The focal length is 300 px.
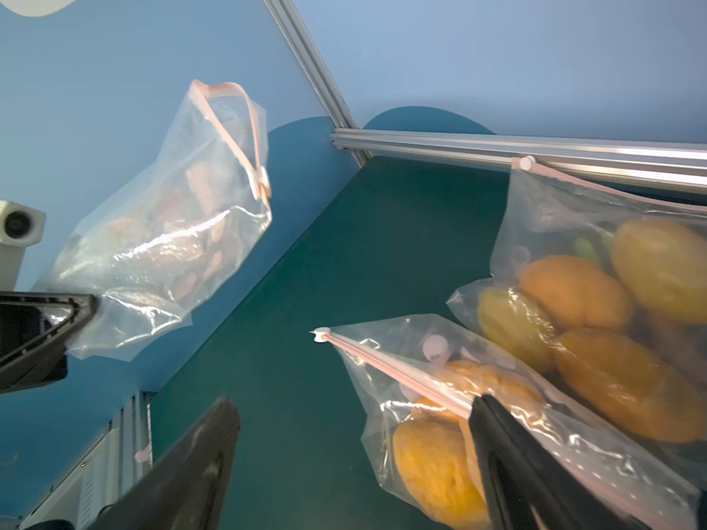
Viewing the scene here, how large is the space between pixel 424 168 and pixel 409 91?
14.0cm

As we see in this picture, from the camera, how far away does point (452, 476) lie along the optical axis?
0.235m

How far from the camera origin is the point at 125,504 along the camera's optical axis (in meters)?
0.060

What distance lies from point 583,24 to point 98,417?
0.978m

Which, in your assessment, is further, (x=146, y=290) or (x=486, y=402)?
(x=146, y=290)

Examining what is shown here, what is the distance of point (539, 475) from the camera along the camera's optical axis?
0.068 metres

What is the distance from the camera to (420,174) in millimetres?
590

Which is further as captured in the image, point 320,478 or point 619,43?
point 320,478

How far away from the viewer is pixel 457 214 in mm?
483

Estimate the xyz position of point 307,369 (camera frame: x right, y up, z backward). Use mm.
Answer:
(-69, -145, -451)

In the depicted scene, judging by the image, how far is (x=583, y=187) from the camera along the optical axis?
0.315 m

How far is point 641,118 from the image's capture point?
0.304 metres

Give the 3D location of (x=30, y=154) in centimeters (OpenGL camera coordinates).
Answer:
(-49.7, 15.8, -43.8)

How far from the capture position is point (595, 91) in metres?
0.318

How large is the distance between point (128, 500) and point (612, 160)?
44.0 cm

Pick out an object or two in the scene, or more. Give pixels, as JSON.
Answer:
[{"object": "empty clear plastic zipper bag", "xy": [162, 238]}]

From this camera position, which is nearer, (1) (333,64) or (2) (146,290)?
(2) (146,290)

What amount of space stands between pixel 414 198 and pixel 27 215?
19.85 inches
